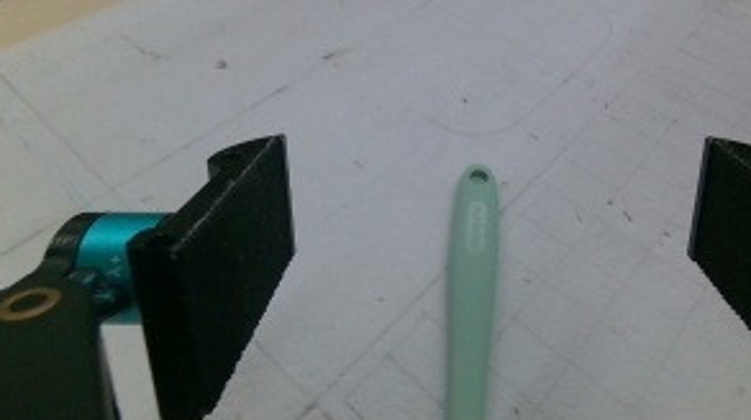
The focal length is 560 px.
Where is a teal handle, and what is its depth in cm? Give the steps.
Position in the image: (472, 244)
Opposite edges: (449, 295), (493, 297)
Size in the image = sqrt((493 - 449)^2 + (297 - 295)^2) = 44 px
Real size: about 1.6 cm
Depth = focal length * real size / size in the image = 560 * 1.6 / 44 = 20.4 cm
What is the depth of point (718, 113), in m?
0.28
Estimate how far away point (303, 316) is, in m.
0.20
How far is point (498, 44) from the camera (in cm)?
31.3
